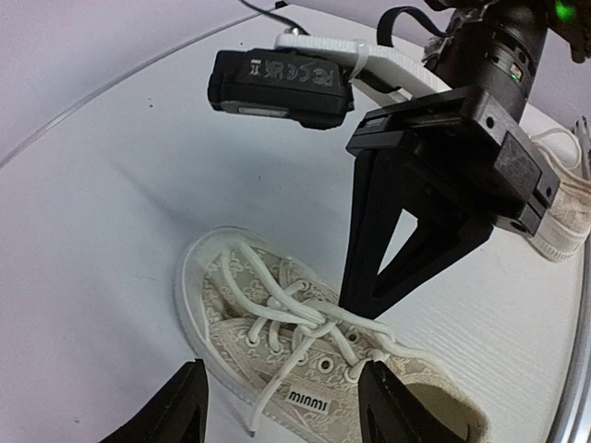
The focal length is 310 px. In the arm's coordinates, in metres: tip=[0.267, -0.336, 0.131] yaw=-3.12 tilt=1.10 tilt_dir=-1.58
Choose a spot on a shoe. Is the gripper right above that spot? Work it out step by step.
Shoe: at (263, 322)
Where the gripper would land: (281, 393)
Offset right in the picture ≈ -0.010 m
Offset up in the picture ≈ 0.042 m
Picture right, in the arm's axes = (cos(yaw), sin(yaw)) = (cos(-3.12), sin(-3.12)) = (-1.000, -0.022)
Picture up, in the arm's axes = (-sin(yaw), cos(yaw)) = (0.022, -1.000)
Move = offset right × picture right + offset up × picture up = -0.010 × (-1.000, -0.022) + 0.042 × (0.022, -1.000) = (0.011, -0.042) m
New position = tip + move = (0.267, -0.336) + (0.011, -0.042) = (0.278, -0.378) m
Distance to move = √(0.011² + (-0.042)²) = 0.043 m
Lined up (within 0.02 m)? 0.043 ≥ 0.02, so no
